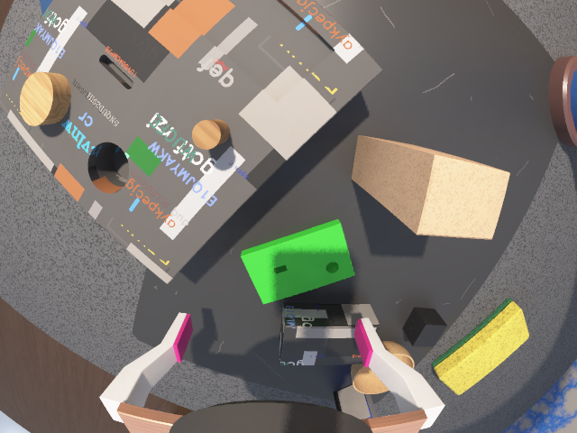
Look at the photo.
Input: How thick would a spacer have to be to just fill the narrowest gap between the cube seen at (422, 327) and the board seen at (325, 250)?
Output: 7.4 cm
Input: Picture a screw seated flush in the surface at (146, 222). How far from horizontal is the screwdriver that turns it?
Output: 90°
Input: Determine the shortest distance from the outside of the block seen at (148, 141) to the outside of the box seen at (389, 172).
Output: 2.5 cm
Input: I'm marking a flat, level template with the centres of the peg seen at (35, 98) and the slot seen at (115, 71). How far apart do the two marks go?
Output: 4.4 cm
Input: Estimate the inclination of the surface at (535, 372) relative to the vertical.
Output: 90°
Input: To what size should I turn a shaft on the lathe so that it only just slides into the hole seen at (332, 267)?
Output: 0.9 cm
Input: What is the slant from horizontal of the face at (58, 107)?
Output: 90°
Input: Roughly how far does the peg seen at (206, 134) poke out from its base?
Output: 2.3 cm
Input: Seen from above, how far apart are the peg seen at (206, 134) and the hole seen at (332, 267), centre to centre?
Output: 11.1 cm
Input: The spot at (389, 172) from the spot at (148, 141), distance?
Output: 11.2 cm
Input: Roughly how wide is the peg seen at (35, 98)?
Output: 2.8 cm
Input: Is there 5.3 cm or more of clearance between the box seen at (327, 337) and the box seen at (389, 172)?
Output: Yes
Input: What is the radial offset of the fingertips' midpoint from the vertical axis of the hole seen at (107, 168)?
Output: 12.9 cm
